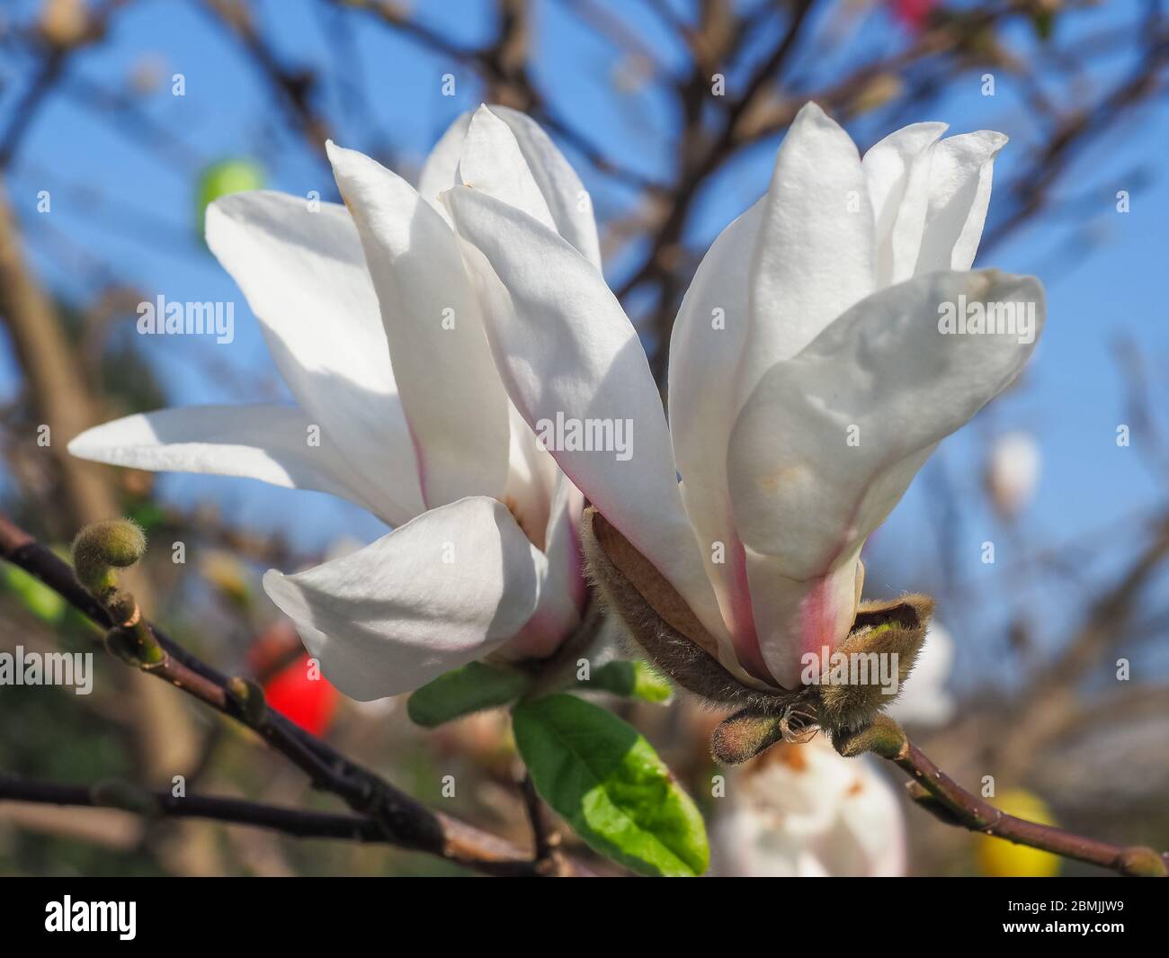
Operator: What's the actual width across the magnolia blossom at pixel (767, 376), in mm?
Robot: Approximately 81mm
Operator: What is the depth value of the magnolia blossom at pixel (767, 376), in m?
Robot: Approximately 0.254m
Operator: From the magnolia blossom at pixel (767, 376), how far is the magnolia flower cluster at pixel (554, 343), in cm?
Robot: Approximately 3.3cm
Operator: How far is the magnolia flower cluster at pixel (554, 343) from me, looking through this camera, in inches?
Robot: Approximately 10.5in
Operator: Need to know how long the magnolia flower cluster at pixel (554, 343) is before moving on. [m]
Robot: Approximately 0.148m
